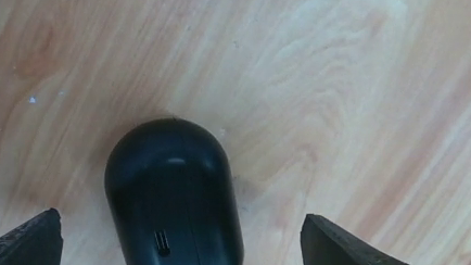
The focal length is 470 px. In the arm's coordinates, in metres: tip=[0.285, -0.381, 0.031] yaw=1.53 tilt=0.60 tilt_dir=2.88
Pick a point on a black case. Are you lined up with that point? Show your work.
Black case: pixel (174, 213)
Going straight down, the gripper lands at: (180, 223)
Gap right in the image ≈ -0.002 m
Gap up in the image ≈ 0.006 m
Image right, in the arm's axes = (cos(yaw), sin(yaw)) = (cos(1.53), sin(1.53)) = (0.041, 0.999)
Image up, in the arm's axes = (-sin(yaw), cos(yaw)) = (-0.999, 0.041)
Move = gap right · image right + gap up · image up = -0.002 · (0.041, 0.999) + 0.006 · (-0.999, 0.041) = (-0.006, -0.002) m
Target = tip + move = (0.285, -0.381) + (-0.006, -0.002) = (0.279, -0.383) m
Length of the move = √((-0.006)² + (-0.002)²) = 0.006 m
Lined up (within 0.02 m)? 0.006 < 0.02, so yes
